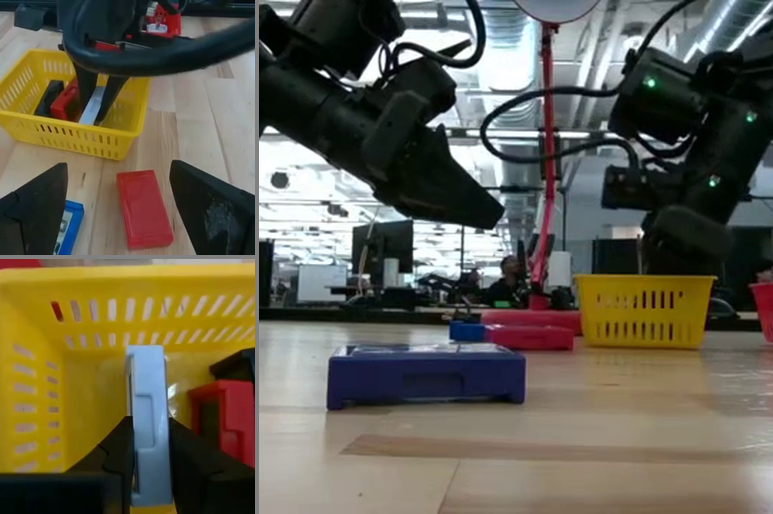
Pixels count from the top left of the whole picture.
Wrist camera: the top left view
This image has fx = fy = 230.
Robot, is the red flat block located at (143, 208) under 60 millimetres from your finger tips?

nope

